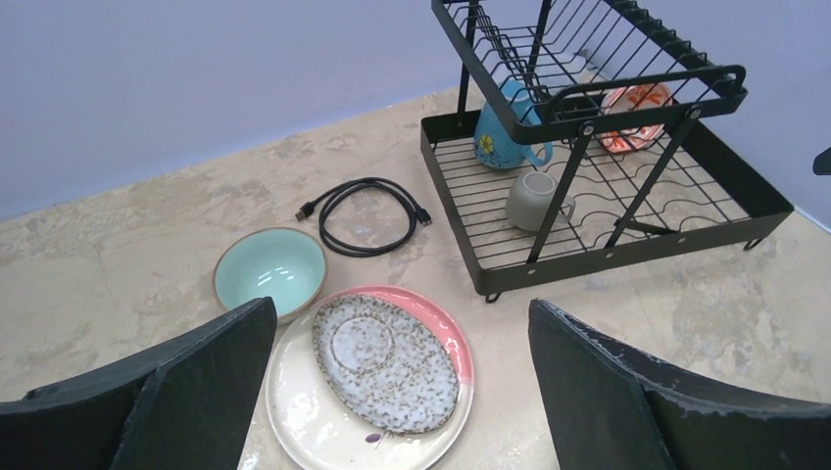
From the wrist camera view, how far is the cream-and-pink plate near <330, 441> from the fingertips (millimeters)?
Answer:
307 mm
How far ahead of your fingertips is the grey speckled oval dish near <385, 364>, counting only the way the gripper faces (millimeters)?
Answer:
112 mm
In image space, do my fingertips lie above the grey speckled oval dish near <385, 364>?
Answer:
Yes
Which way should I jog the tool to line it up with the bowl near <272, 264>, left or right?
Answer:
Left
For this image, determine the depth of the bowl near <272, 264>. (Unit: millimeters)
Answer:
483 mm
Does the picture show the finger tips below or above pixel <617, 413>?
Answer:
Above
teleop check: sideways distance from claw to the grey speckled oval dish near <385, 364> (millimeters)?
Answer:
29 mm to the left
